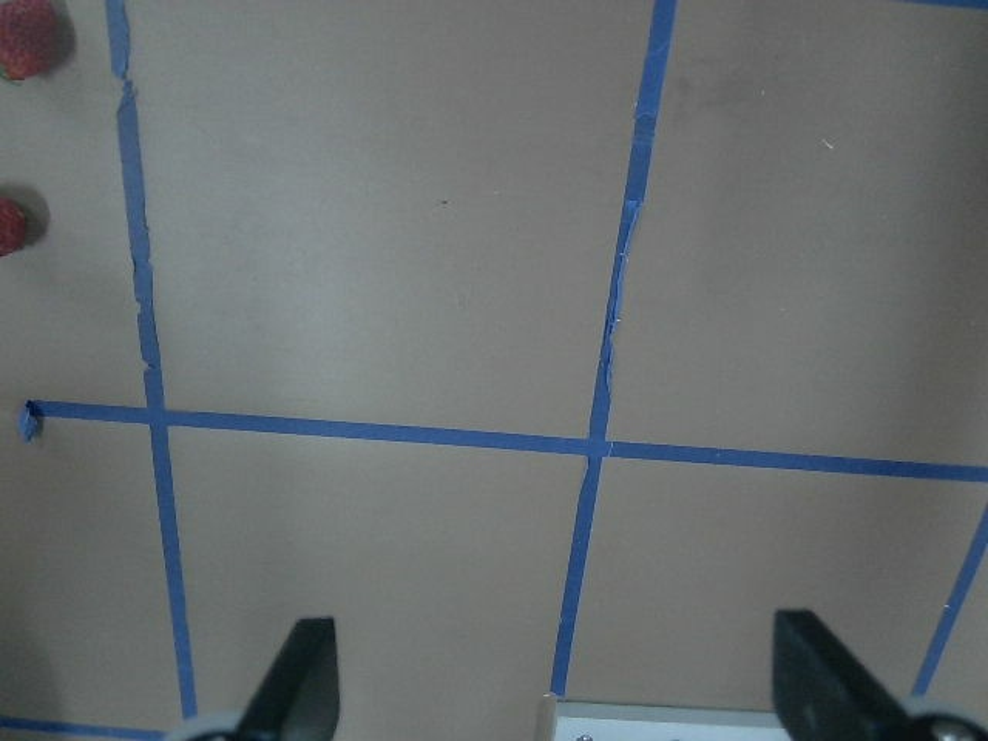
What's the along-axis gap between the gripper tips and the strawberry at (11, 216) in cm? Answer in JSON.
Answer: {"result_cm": 18.7}
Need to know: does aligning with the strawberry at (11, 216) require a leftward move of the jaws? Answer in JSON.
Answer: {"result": true}
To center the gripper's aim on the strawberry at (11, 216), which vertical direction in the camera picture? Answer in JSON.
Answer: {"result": "up"}
